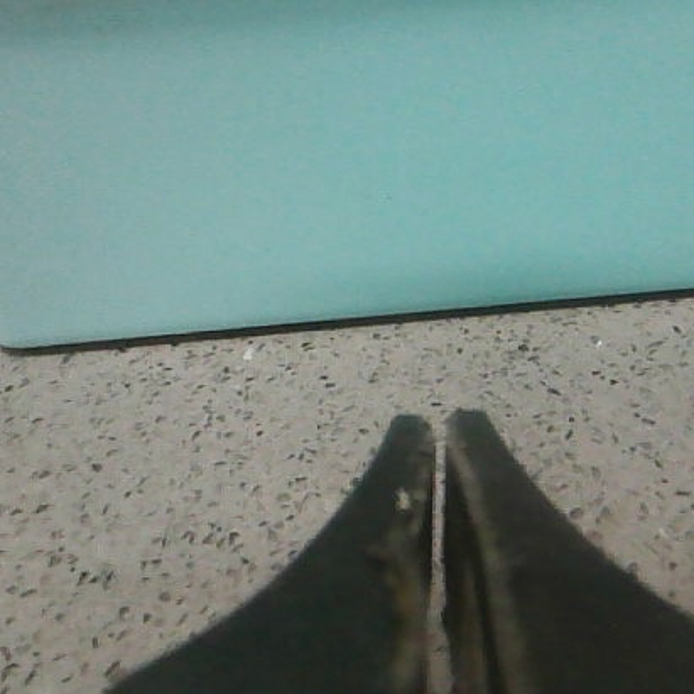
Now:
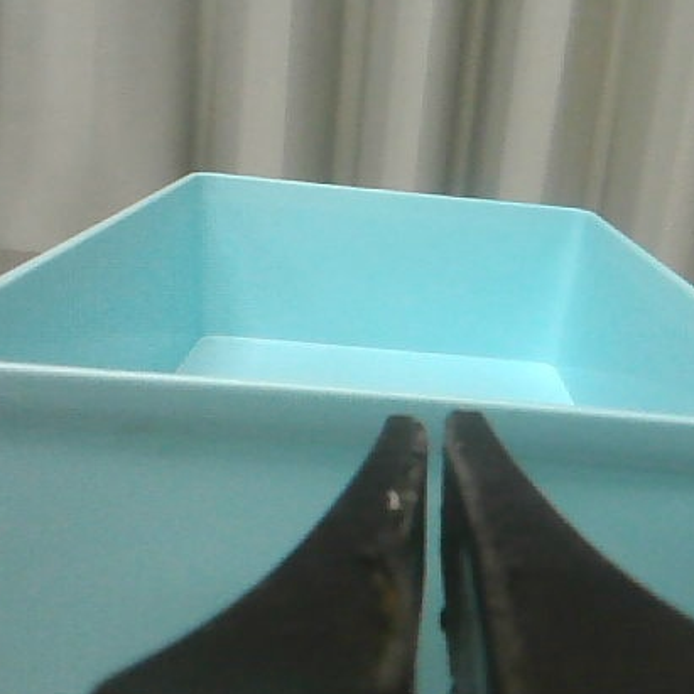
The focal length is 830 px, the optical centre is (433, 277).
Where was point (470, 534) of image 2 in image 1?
on the gripper
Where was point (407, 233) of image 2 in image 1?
out of view
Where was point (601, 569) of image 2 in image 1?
on the gripper
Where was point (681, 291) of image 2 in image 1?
out of view
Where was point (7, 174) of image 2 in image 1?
out of view
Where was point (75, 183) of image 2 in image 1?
out of view
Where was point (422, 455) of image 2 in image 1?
on the gripper
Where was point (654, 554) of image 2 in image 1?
out of view
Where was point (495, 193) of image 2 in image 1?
out of view
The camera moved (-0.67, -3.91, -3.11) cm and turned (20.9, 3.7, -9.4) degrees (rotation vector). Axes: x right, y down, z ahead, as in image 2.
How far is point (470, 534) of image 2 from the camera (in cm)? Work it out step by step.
Match in image 1: it moves with the camera, so can't triangulate
Estimated depth ~ 8.0 cm
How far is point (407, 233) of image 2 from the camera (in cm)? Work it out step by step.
Match in image 1: out of view, so can't triangulate
Estimated depth ~ 49.8 cm
